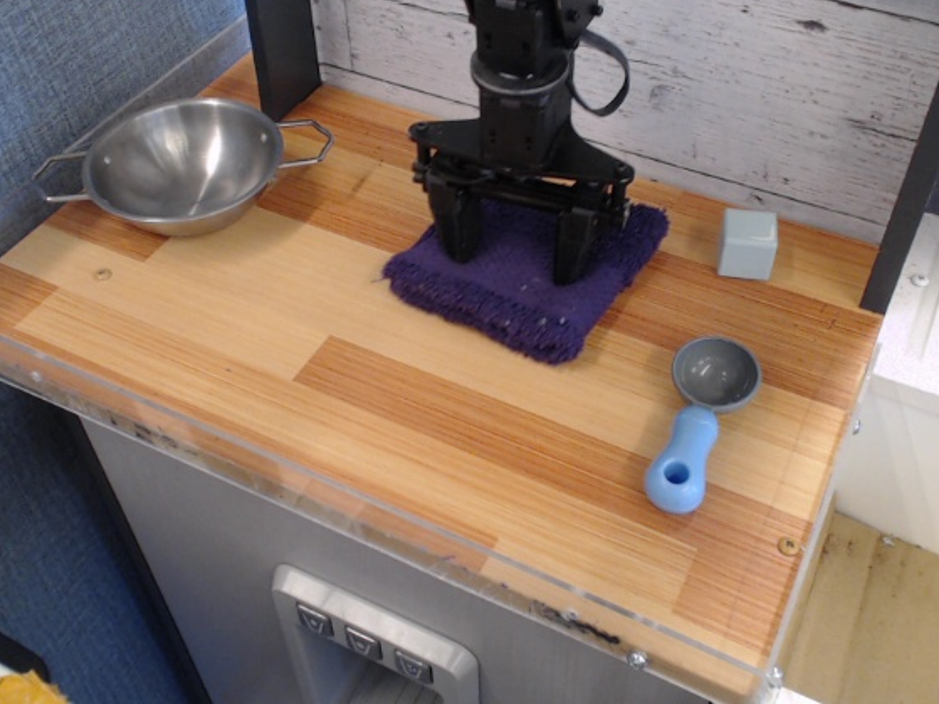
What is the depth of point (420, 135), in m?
0.457
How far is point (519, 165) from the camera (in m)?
0.438
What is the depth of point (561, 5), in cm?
37.7
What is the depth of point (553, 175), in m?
0.438
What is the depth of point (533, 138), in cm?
42.5
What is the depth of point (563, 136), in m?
0.453
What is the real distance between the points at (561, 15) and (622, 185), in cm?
8.6
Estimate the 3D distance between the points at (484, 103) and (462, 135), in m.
0.038
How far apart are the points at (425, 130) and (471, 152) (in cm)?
2.6
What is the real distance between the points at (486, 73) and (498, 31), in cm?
2.1
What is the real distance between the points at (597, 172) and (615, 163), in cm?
1.0
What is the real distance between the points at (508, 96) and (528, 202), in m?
0.069
